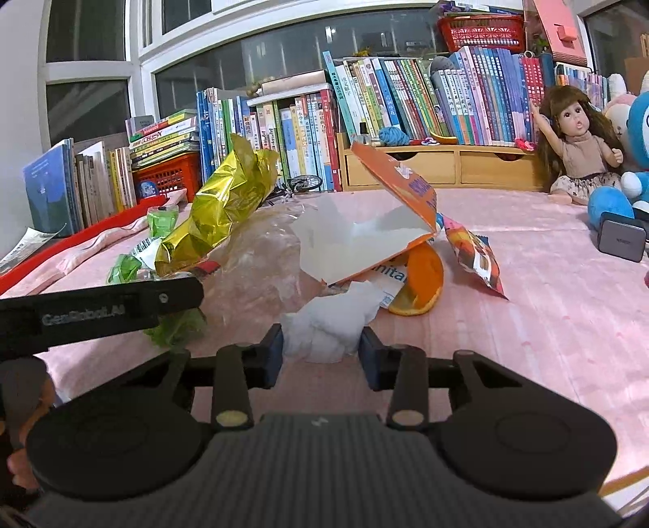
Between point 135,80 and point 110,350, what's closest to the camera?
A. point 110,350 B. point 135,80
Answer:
A
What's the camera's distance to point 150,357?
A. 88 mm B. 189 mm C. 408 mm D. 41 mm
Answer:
B
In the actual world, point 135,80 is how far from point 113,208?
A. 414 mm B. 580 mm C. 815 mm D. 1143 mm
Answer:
B
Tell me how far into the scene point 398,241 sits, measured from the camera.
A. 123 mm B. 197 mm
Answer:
B
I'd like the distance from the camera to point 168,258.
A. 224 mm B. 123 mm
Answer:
A
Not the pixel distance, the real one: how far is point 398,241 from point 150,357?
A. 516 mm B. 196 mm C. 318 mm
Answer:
B
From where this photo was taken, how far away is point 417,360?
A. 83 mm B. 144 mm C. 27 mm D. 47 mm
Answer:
A
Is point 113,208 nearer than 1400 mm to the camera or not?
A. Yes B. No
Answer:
A
